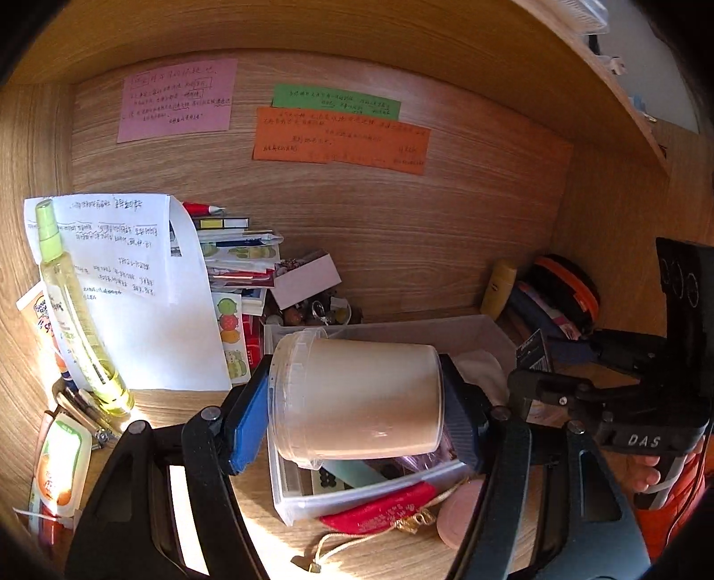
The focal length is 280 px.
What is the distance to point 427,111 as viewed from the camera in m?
0.279

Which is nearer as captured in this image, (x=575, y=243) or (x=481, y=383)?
(x=481, y=383)

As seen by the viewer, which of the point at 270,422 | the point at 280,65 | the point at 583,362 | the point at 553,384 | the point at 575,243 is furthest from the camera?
the point at 575,243

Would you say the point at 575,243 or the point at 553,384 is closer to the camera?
the point at 553,384

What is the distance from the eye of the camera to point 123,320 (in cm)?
18.3

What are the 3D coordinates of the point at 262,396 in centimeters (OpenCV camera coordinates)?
(-3.5, 4.0, 9.2)

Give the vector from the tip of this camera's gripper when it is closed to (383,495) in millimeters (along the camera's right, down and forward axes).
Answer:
(17, 93, 2)

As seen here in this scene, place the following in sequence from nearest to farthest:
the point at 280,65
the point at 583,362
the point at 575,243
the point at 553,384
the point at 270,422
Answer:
the point at 270,422 → the point at 553,384 → the point at 583,362 → the point at 280,65 → the point at 575,243

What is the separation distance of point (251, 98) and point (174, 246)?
18.5 cm

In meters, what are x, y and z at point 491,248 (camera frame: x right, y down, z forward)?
(0.226, -0.067, 0.416)

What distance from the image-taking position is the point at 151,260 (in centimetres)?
12.8

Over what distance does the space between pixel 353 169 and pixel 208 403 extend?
0.305m

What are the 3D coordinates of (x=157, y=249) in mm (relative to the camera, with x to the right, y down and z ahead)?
(-112, -22, 124)

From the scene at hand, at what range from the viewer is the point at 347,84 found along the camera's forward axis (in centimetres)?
24.2

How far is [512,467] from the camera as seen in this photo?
1.99 inches

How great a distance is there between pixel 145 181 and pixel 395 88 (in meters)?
0.311

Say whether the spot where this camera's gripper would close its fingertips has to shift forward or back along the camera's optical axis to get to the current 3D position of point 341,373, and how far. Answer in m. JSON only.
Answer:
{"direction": "back", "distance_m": 0.034}

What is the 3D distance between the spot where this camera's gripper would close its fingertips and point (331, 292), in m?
0.204

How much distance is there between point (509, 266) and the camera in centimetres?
39.3

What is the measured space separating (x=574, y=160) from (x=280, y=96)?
50.4cm

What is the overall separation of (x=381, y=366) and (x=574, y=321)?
0.413 meters

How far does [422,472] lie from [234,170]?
32.7 centimetres

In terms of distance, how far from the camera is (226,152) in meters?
0.250

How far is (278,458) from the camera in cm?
13.5

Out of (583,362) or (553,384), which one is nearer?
(553,384)

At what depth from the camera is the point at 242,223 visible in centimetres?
24.8

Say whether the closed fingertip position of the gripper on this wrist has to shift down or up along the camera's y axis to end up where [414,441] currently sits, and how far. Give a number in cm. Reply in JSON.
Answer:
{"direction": "down", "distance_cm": 2.4}
